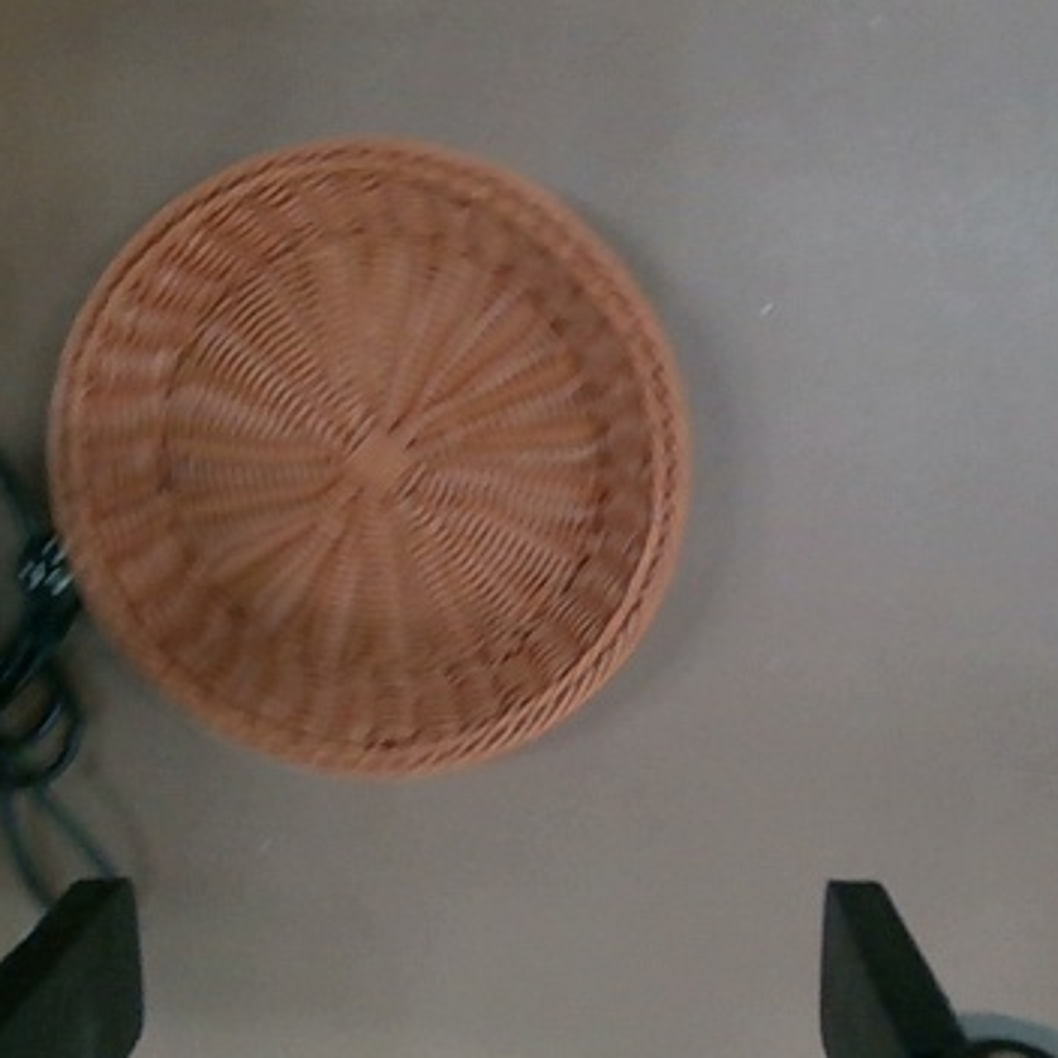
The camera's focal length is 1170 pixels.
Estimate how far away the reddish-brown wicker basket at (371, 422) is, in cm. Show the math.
Real size ≈ 29.0 cm
Edges: (52, 458), (686, 458)
Size in pixels = 686 - 52 = 634 px
Distance from the camera = focal length * real size / size in pixels = 1170 * 29.0 / 634 = 53.5 cm
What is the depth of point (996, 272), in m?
0.57
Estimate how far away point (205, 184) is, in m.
0.51
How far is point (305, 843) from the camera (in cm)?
62.6
